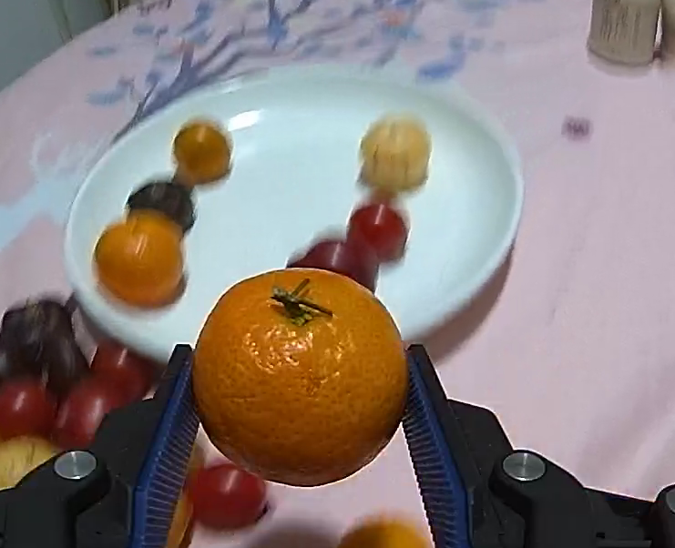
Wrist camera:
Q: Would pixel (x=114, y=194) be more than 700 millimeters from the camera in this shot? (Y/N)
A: N
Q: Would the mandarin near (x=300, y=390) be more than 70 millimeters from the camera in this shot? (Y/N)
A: Y
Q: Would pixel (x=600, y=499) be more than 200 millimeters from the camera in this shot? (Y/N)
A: N
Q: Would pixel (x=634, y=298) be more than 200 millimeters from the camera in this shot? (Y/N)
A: Y
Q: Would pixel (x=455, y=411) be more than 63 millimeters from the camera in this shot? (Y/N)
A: Y
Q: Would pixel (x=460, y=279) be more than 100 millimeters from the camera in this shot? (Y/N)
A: Y
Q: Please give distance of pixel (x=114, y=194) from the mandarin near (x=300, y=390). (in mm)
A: approx. 277 millimeters
